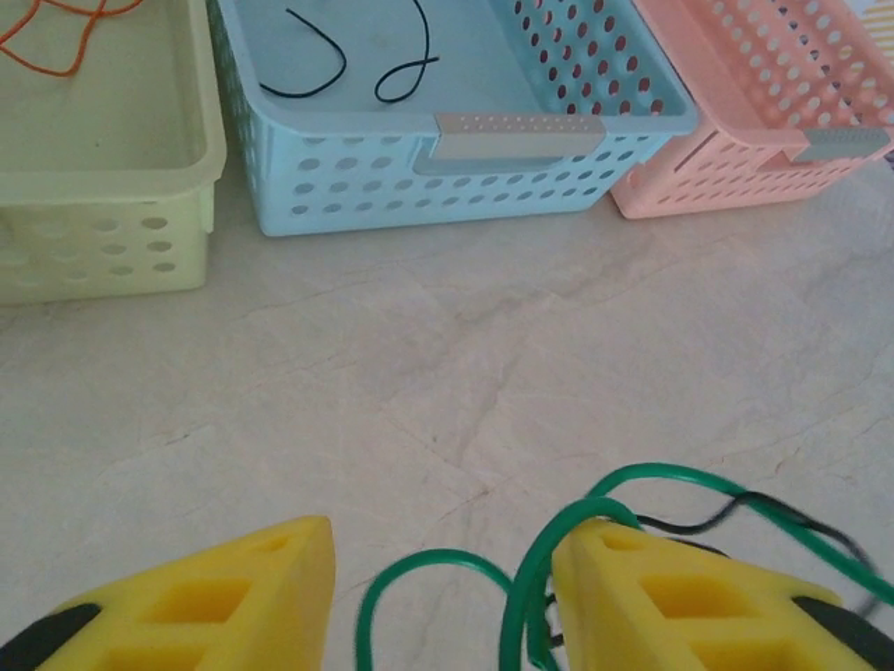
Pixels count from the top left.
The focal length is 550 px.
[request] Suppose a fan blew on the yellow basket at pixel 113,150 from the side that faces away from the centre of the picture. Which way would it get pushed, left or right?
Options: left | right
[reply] right
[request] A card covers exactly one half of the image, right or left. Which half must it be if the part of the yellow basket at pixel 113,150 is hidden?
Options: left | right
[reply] left
